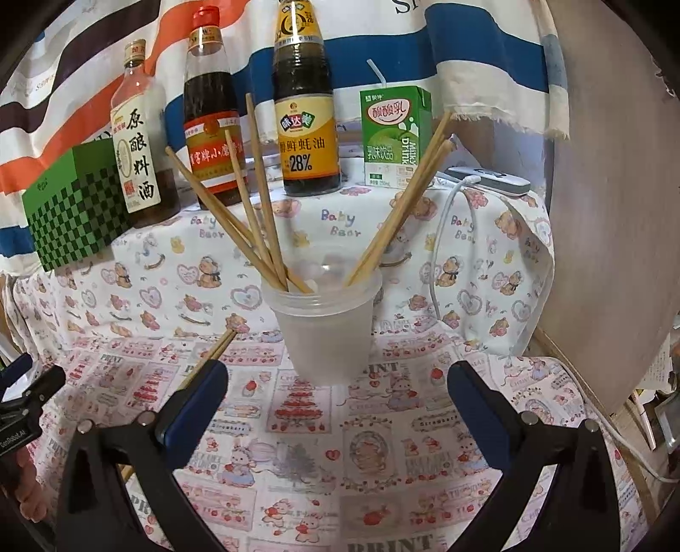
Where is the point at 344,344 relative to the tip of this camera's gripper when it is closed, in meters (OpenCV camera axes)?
(0.004, 0.009, 0.071)

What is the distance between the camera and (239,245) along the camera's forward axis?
19.5 cm

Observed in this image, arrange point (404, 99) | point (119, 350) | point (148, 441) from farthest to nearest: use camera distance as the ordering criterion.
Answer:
point (119, 350)
point (404, 99)
point (148, 441)

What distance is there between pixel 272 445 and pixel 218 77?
0.348m

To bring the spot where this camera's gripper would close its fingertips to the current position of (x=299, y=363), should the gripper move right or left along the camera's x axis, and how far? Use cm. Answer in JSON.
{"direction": "left", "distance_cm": 3.5}

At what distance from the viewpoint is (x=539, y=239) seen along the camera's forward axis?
225mm

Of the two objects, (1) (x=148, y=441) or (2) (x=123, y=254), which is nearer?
(1) (x=148, y=441)

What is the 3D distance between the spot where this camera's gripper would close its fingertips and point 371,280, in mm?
76

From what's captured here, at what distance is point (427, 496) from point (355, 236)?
22.6 cm

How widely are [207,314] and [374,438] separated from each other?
0.229m

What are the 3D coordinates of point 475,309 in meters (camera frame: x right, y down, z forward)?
(0.162, 0.027, 0.276)

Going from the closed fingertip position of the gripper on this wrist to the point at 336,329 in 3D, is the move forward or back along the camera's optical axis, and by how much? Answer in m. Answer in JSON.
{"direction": "forward", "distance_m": 0.056}

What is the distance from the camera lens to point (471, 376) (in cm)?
8.7

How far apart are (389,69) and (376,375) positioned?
0.327 m

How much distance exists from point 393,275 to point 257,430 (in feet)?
0.654

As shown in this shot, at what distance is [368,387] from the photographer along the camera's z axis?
0.220 m

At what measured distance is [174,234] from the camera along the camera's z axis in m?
0.227

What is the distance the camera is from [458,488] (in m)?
0.124

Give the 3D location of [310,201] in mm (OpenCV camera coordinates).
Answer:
(-26, -78, 229)

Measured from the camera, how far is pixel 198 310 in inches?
10.95

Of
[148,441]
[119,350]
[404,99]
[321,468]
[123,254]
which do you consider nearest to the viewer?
[148,441]

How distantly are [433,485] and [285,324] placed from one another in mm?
162

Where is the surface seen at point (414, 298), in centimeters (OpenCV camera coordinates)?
(8.6, 1.3, 28.6)

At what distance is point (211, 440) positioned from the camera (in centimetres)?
17.2

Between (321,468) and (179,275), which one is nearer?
(321,468)

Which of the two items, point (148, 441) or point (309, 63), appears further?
point (309, 63)

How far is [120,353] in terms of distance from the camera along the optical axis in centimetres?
26.0
